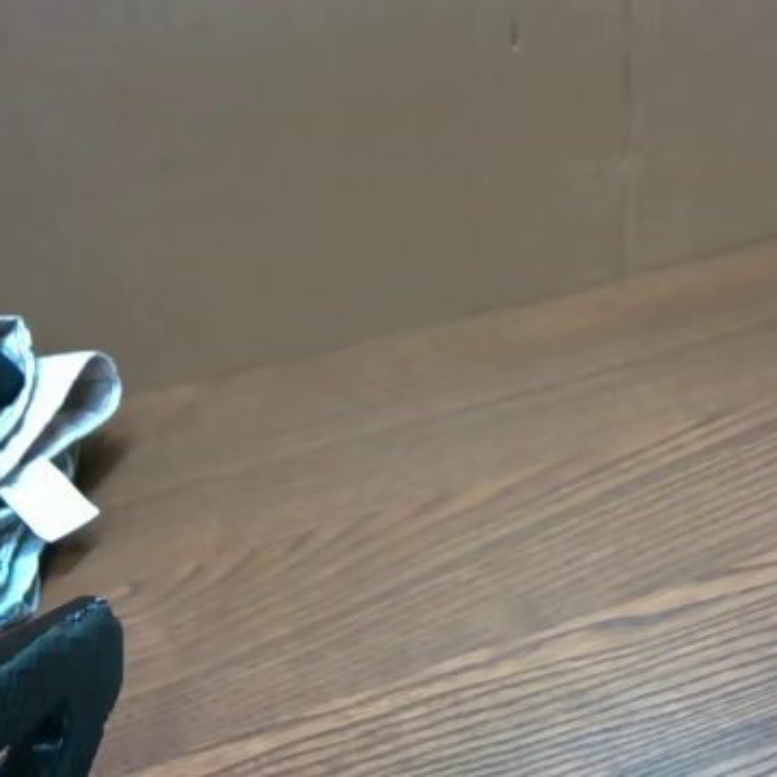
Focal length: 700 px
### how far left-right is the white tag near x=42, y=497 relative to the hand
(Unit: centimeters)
Roughly 23.7 centimeters left.

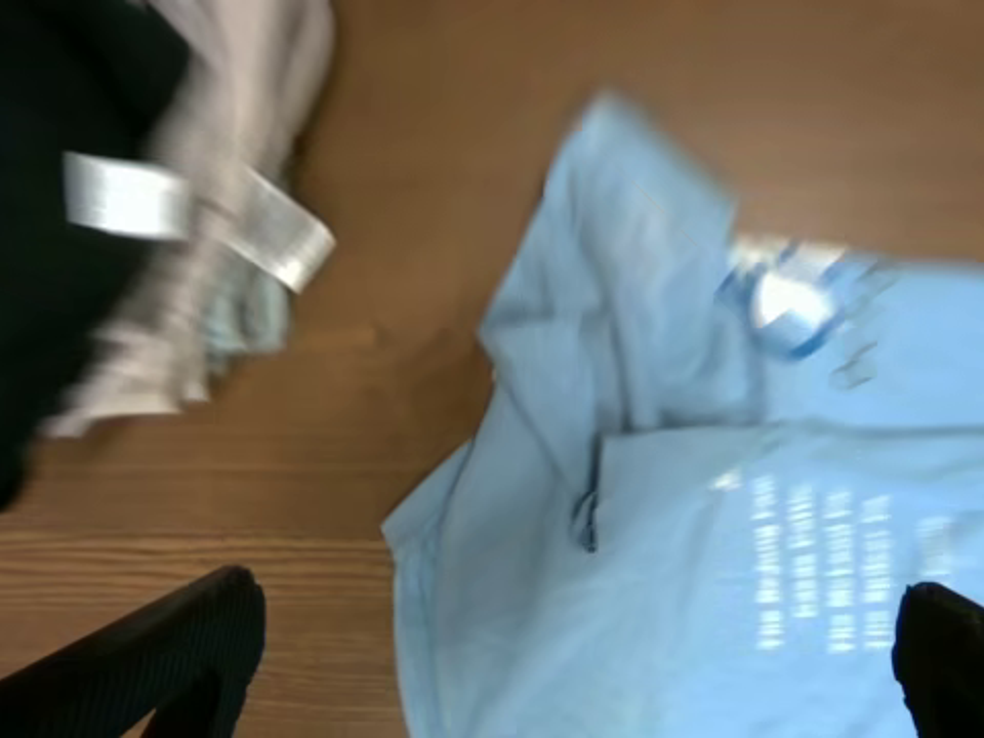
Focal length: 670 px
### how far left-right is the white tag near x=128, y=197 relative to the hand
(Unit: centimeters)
Roughly 18.1 centimeters left.

